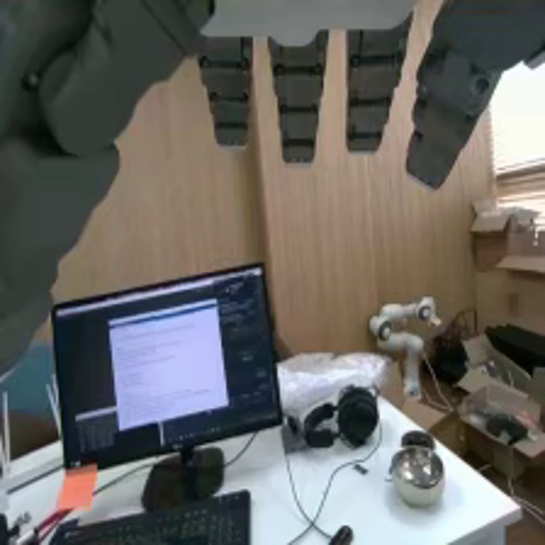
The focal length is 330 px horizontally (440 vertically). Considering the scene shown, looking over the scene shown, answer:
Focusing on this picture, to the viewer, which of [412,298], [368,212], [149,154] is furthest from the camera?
[412,298]

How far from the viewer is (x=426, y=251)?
9.866ft

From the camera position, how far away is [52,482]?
38.10 inches

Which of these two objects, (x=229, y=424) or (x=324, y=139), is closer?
(x=229, y=424)

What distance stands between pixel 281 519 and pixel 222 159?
7.082 feet

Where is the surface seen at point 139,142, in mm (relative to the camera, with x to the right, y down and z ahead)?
(-987, -704, 2408)

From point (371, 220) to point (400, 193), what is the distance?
0.441 metres

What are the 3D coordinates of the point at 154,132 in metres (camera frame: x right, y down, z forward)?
(-0.888, -0.763, 2.427)

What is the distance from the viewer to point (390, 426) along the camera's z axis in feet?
3.108

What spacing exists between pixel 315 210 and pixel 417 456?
6.338ft

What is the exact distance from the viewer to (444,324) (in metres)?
3.082

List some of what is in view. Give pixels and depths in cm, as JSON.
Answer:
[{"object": "round metal pot", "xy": [417, 475], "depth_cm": 71.0}, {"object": "monitor", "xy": [171, 366], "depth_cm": 85.1}]

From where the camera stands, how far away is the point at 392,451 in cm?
85.3

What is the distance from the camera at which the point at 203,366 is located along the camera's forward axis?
2.819 feet

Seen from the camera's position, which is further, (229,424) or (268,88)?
(268,88)

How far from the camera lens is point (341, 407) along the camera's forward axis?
918 mm

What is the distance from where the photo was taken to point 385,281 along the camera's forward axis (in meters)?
2.904

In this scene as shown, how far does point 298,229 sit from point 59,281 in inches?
67.67
